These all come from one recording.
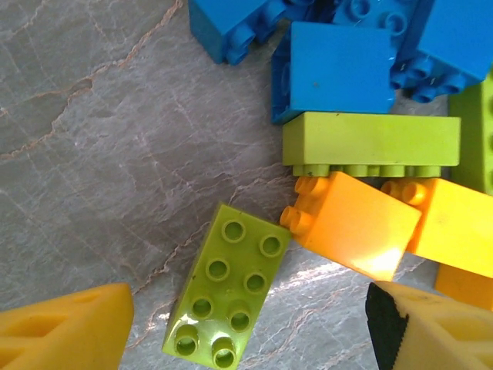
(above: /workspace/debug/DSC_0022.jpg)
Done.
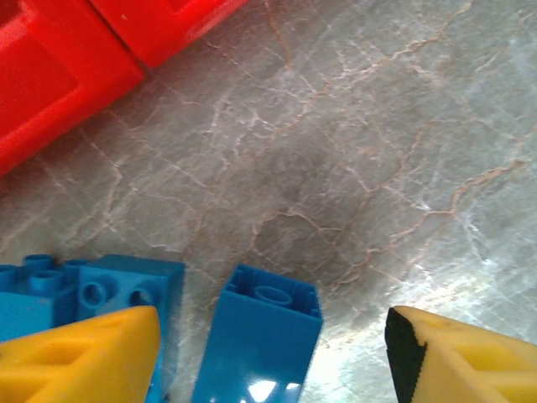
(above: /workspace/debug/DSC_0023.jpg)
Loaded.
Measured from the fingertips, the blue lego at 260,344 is 0.7 cm away.
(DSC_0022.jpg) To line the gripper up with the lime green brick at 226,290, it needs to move 0.8 cm to the left.
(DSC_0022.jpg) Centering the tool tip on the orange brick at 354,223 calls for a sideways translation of 4.1 cm to the right.
